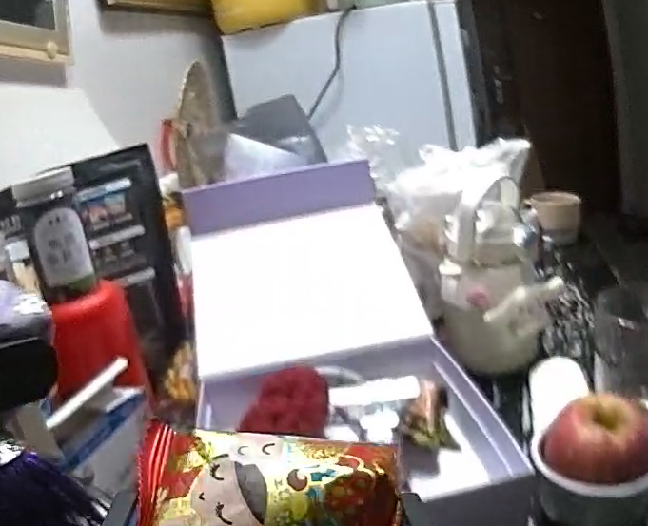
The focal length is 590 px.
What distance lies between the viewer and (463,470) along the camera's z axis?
0.43 metres

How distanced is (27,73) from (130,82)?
288mm

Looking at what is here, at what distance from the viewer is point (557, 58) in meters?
3.56

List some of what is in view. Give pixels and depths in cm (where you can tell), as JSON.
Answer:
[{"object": "open lavender gift box", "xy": [481, 470]}, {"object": "small bowl", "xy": [599, 505], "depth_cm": 31.1}, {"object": "glass mug", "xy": [646, 346]}, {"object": "white teapot", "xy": [490, 308], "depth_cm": 52.5}, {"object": "red apple", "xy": [599, 434], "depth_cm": 32.1}]

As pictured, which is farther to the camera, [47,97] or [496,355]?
[47,97]

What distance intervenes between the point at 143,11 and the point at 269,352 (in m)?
0.83

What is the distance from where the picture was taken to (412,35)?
3.768ft

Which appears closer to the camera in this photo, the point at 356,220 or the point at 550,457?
the point at 550,457

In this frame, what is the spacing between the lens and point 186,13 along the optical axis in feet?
3.97

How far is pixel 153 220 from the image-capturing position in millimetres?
619

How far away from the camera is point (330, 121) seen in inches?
48.69

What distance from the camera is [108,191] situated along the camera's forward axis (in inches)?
23.71

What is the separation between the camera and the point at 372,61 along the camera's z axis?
118.0cm

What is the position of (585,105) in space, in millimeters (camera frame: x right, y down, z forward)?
(1763, -1106, 3593)

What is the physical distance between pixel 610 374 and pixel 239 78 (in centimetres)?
104.3

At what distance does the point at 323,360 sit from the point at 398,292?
0.11 meters

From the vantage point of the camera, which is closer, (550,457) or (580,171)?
(550,457)

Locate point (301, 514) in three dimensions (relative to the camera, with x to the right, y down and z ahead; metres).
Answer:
(-0.004, 0.044, 0.098)
